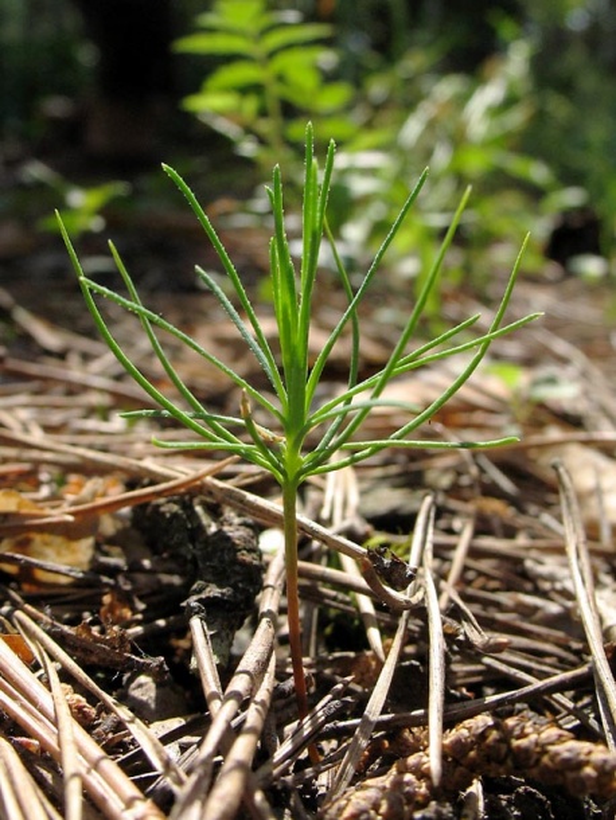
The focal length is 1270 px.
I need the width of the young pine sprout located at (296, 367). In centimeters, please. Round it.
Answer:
5 centimeters
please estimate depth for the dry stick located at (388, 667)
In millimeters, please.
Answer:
142 millimeters
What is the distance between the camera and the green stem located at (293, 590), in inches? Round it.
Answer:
5 inches
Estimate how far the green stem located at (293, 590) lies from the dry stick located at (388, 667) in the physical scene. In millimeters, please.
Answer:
18 millimeters
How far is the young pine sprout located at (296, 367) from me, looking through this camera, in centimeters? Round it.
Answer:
13 centimeters
